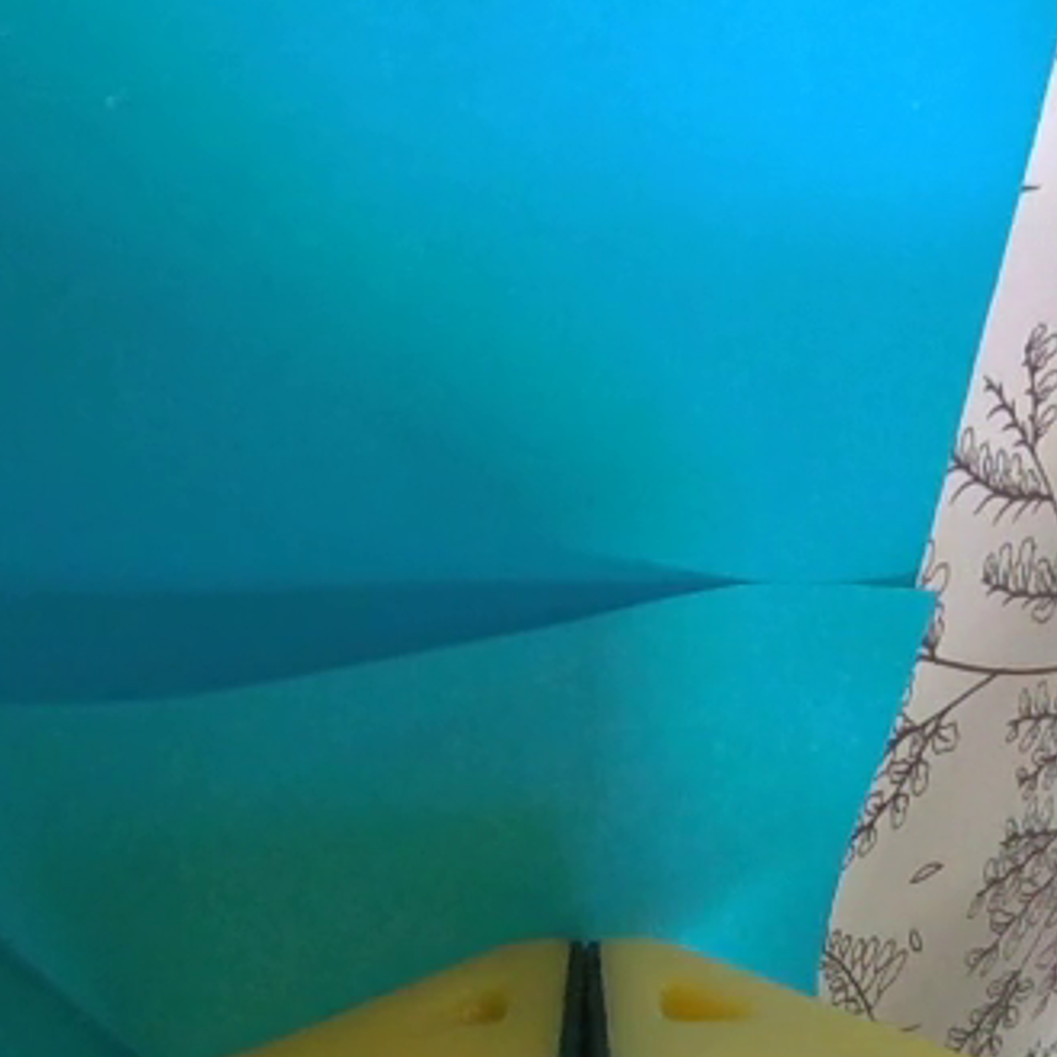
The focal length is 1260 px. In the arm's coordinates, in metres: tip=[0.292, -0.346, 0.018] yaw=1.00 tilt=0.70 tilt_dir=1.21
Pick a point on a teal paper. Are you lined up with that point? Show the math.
Teal paper: pixel (223, 869)
Where the gripper would land if lowered vertically: (566, 979)
Gap right in the image: about -0.025 m
Gap up in the image: about 0.021 m
Image right, in the arm's axes = (cos(yaw), sin(yaw)) = (cos(1.00), sin(1.00)) = (0.540, 0.841)
Image up, in the arm's axes = (-sin(yaw), cos(yaw)) = (-0.841, 0.540)
Move = gap right * image right + gap up * image up = -0.025 * (0.540, 0.841) + 0.021 * (-0.841, 0.540) = (-0.031, -0.010) m
Goal = tip + move = (0.292, -0.346) + (-0.031, -0.010) = (0.261, -0.356) m
Length of the move = sqrt((-0.031)^2 + (-0.010)^2) = 0.033 m
Lined up (within 0.02 m)? 0.033 >= 0.02, so no
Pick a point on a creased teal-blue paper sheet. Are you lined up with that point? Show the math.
Creased teal-blue paper sheet: pixel (252, 316)
Where the gripper would land if lowered vertically: (566, 979)
Gap right in the image: about -0.020 m
Gap up in the image: about 0.052 m
Image right, in the arm's axes = (cos(yaw), sin(yaw)) = (cos(1.00), sin(1.00)) = (0.540, 0.841)
Image up, in the arm's axes = (-sin(yaw), cos(yaw)) = (-0.841, 0.540)
Move = gap right * image right + gap up * image up = -0.020 * (0.540, 0.841) + 0.052 * (-0.841, 0.540) = (-0.055, 0.011) m
Goal = tip + move = (0.292, -0.346) + (-0.055, 0.011) = (0.237, -0.335) m
Length of the move = sqrt((-0.055)^2 + 0.011^2) = 0.056 m
Lined up (within 0.02 m)? 0.056 >= 0.02, so no
